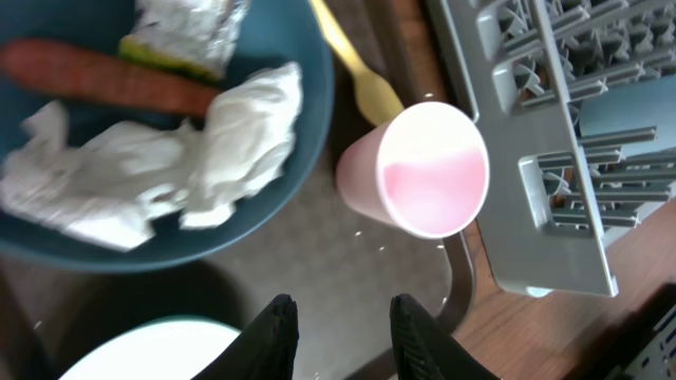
Question: If this photo were printed as a transparency, would the sausage appear on the right or left when viewed face-down?
Answer: right

Question: Swiping on a touchscreen showing this image from the pink cup straight over to the sausage, would the swipe go right or left?
Answer: left

